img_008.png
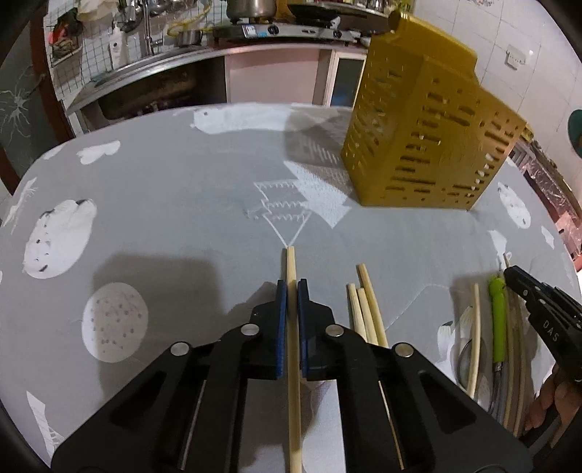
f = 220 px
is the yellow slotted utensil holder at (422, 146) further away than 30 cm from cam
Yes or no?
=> no
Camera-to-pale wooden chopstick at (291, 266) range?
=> approx. 13.6 cm
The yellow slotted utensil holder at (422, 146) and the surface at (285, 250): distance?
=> approx. 12.3 cm
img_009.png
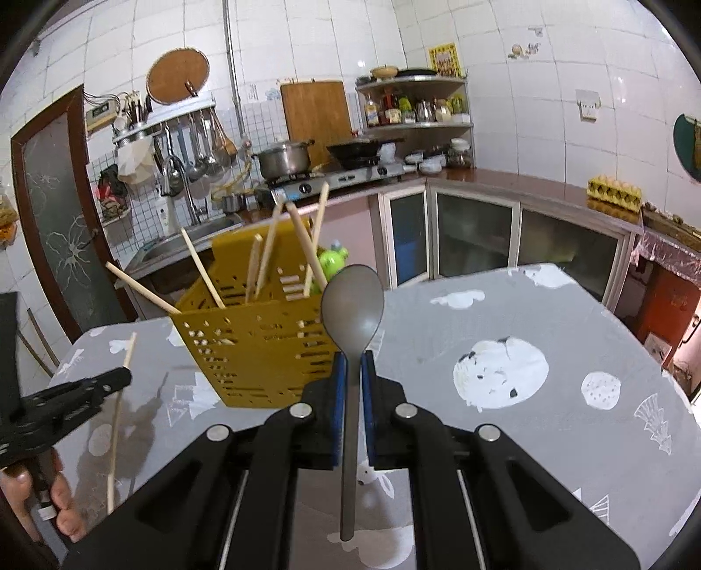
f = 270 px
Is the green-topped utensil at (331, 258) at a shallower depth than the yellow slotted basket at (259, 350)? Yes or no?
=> yes
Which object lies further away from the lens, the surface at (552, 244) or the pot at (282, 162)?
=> the pot at (282, 162)
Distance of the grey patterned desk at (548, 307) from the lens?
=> approx. 30.9 cm
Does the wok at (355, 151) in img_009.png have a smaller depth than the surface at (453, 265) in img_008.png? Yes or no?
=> no
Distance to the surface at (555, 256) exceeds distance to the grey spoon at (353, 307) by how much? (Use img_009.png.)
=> approx. 78.2 cm
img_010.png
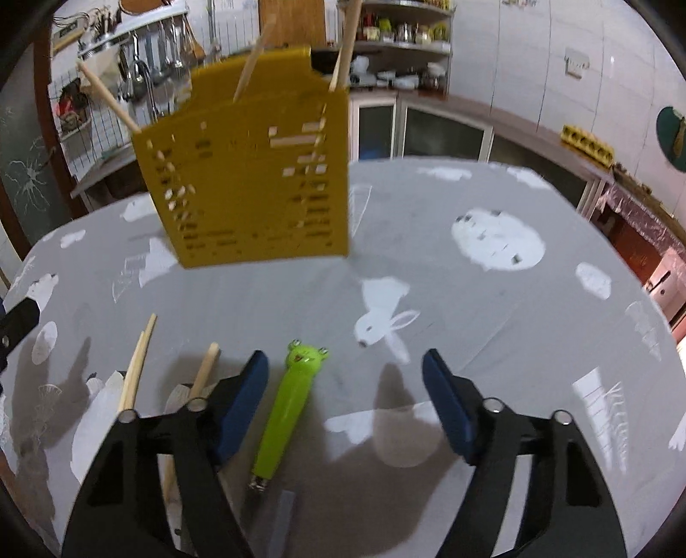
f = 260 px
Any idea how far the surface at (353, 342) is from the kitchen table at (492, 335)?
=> approx. 9.5 cm
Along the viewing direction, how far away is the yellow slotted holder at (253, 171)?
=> approx. 15.6 cm
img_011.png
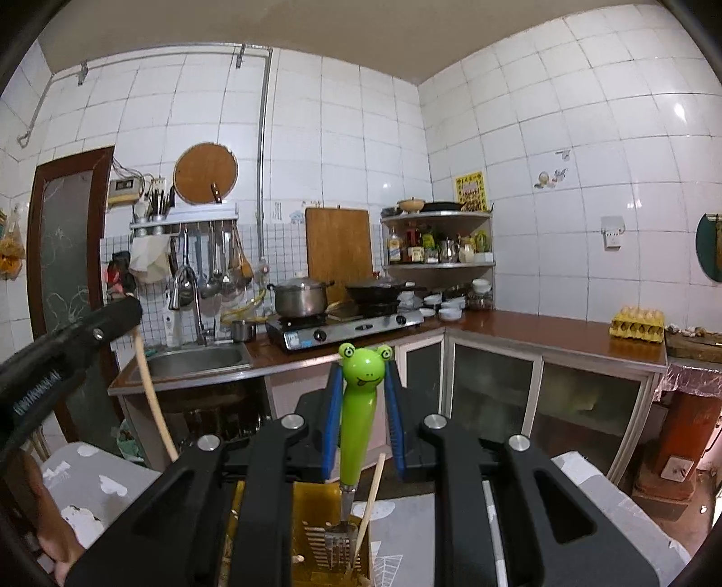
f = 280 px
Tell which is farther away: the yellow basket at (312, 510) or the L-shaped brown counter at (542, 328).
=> the L-shaped brown counter
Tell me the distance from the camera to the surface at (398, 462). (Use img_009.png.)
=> approx. 6.6 cm
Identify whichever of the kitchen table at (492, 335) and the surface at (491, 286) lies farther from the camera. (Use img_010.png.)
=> the surface at (491, 286)
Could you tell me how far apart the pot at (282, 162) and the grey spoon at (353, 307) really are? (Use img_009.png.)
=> approx. 117.8 cm
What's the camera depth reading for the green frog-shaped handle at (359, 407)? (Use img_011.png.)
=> approx. 11.3 cm
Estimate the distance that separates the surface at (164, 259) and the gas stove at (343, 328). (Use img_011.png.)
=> approx. 91.9 cm
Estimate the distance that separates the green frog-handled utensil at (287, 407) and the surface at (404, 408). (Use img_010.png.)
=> approx. 6.2 cm
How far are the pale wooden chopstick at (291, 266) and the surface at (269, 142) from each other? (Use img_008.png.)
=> approx. 13.5 cm
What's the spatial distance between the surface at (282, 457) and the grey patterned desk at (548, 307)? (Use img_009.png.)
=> approx. 39.1 cm
